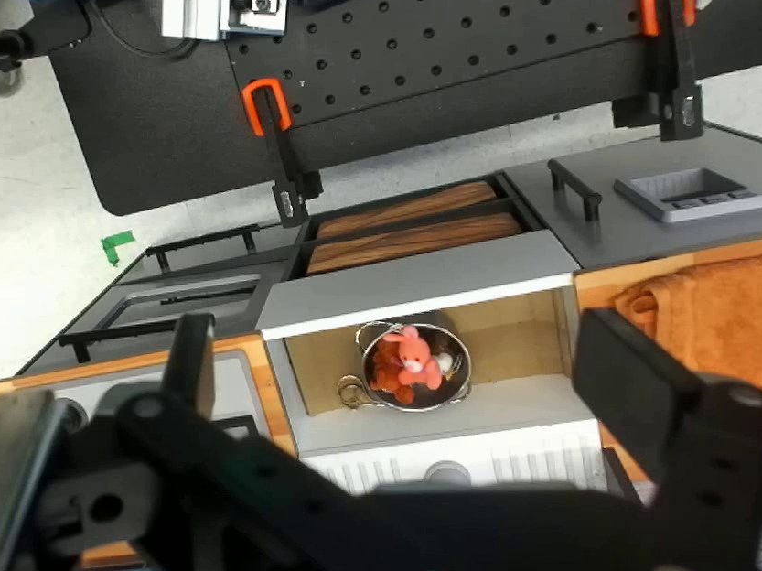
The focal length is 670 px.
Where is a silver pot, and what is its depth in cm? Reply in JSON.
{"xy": [359, 394], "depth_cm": 84.2}
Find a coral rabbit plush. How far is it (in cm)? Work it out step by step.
Position in the image: (420, 365)
Edges: (402, 328), (422, 383)
Apparent size = sqrt((422 - 402)^2 + (383 - 328)^2) = 59 px
True size ≈ 6.8 cm
Distance from the camera = focal length * true size / apparent size = 670 * 6.8 / 59 = 77.2 cm
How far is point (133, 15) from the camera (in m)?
0.496
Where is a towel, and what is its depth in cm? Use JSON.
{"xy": [737, 317], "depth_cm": 63.6}
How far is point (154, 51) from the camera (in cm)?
50.2
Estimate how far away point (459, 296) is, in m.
0.715
